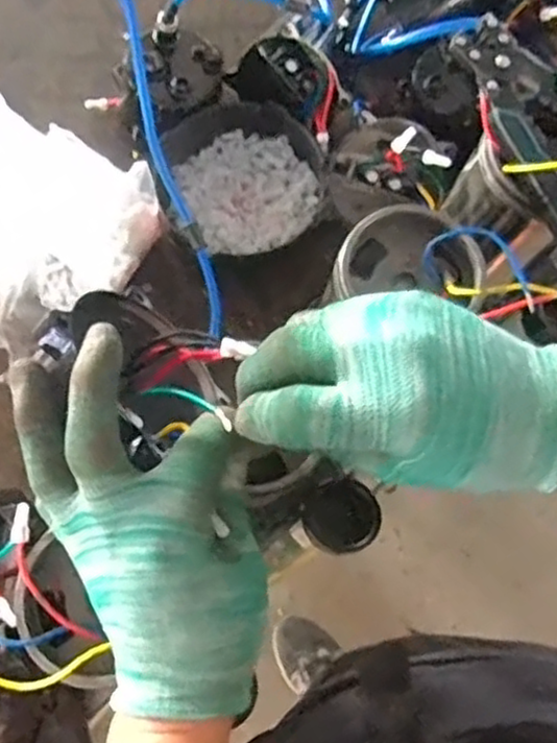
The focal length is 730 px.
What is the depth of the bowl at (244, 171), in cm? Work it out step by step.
Opposite edges: (218, 104), (288, 246)
Physical size ≈ 14.0 cm
Apparent size = √((288 - 218)² + (246 - 104)²) = 158 px
Distance from the camera = focal length × physical size / apparent size = 730 × 14.0 / 158 = 64.7 cm
